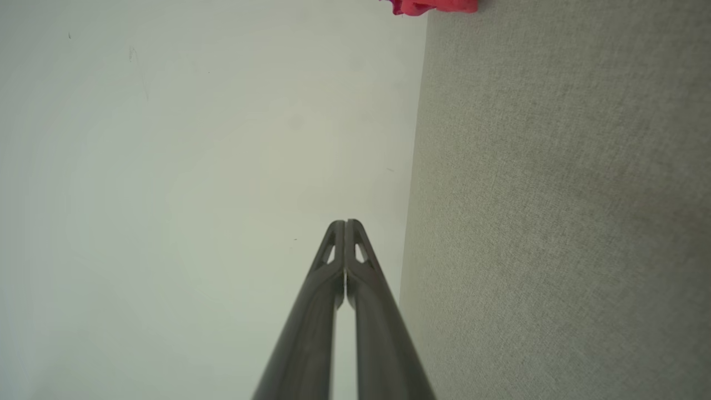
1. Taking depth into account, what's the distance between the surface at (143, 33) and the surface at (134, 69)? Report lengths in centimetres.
5.3 centimetres.
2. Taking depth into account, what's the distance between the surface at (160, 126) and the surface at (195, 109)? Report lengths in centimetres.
5.9 centimetres.
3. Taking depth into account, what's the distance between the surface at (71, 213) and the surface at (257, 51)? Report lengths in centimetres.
41.4 centimetres.
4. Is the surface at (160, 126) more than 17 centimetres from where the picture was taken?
Yep.
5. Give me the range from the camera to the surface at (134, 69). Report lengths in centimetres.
37.8 centimetres.
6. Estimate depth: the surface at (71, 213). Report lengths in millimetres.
440 millimetres.
